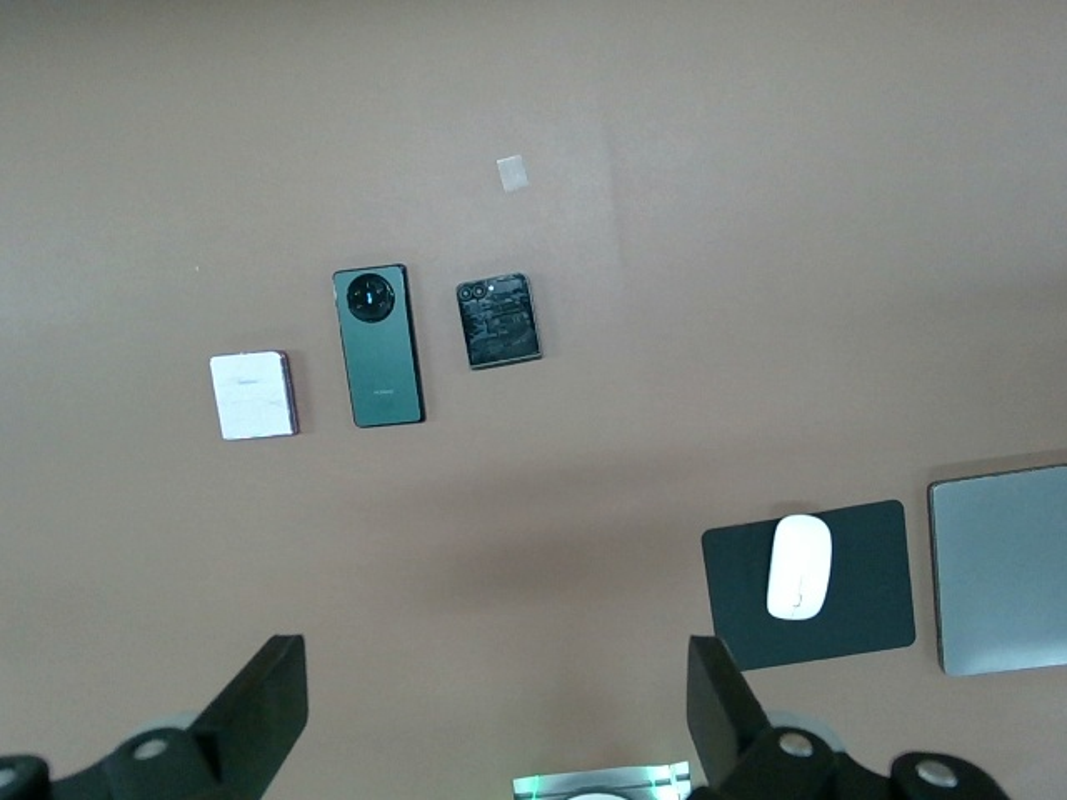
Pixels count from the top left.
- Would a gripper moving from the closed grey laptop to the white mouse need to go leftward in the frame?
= yes
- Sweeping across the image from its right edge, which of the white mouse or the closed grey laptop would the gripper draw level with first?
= the closed grey laptop
